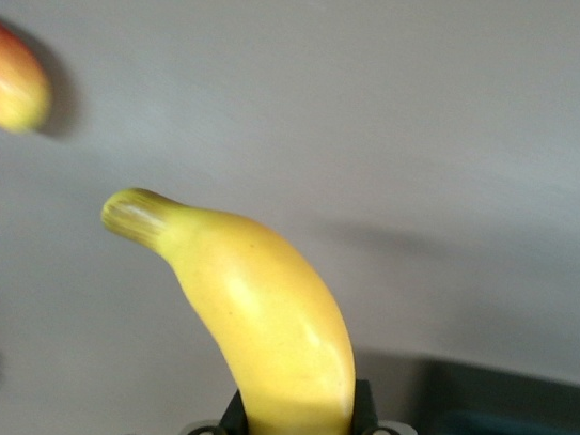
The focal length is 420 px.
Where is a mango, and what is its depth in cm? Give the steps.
Pixel: (12, 75)
Edges: (18, 37), (18, 131)
Apparent size = 131 - 37 = 94 px
Real size ≈ 6.0 cm
Depth = focal length · real size / apparent size = 420 · 6.0 / 94 = 26.8 cm
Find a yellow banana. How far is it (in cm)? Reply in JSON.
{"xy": [265, 321], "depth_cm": 12.4}
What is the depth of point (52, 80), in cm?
30.0
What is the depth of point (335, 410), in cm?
13.0
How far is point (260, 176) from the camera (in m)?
0.310
